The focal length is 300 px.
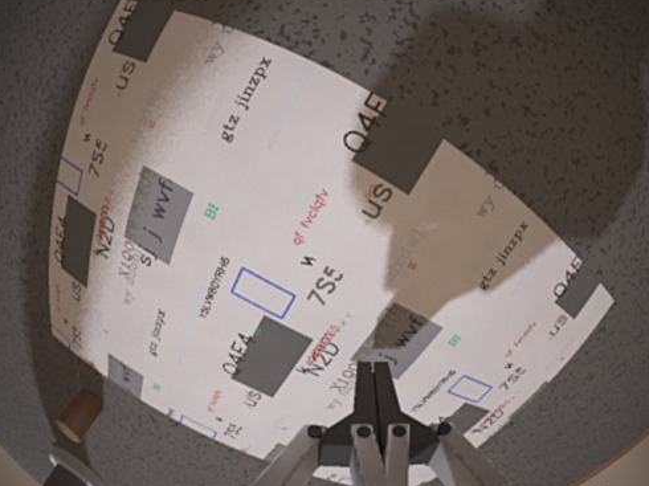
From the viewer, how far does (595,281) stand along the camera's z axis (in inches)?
4.31

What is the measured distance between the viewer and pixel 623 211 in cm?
9.7

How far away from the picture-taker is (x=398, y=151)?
0.328ft

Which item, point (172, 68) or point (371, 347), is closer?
point (172, 68)

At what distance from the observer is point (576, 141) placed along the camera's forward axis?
91mm

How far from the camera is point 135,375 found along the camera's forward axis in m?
0.144

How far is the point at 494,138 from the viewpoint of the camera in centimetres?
9.5

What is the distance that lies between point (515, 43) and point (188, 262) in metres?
0.162

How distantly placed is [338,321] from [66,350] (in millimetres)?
195

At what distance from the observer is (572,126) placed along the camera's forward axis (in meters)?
0.089

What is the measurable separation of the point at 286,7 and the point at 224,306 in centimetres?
12.3

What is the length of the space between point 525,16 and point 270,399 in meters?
0.215

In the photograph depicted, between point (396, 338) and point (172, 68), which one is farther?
point (396, 338)

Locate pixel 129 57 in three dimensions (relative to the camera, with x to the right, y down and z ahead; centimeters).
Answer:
(-8.3, -7.9, 9.1)

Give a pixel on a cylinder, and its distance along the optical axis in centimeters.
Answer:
(80,415), 13.6 centimeters

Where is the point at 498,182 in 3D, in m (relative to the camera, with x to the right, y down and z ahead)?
(0.067, -0.024, 0.100)

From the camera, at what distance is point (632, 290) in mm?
110
